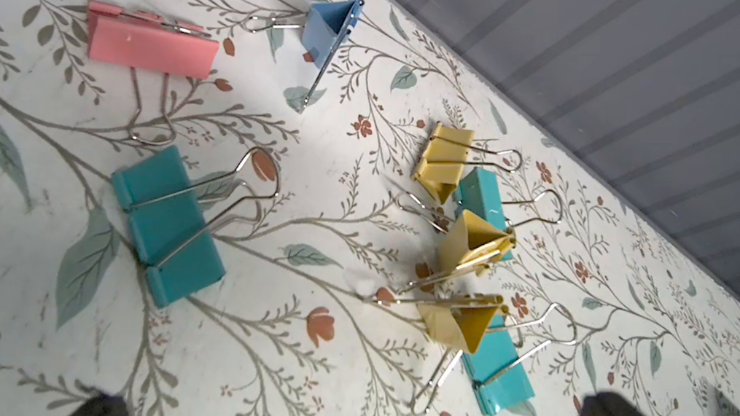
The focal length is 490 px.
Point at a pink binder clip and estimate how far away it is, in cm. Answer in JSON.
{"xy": [136, 39], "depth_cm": 20.4}
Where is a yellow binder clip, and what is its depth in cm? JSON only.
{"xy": [442, 161], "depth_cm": 29.8}
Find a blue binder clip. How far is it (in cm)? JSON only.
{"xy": [170, 230], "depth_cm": 18.1}
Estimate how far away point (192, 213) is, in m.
0.182
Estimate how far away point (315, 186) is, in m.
0.248
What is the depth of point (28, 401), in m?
0.147
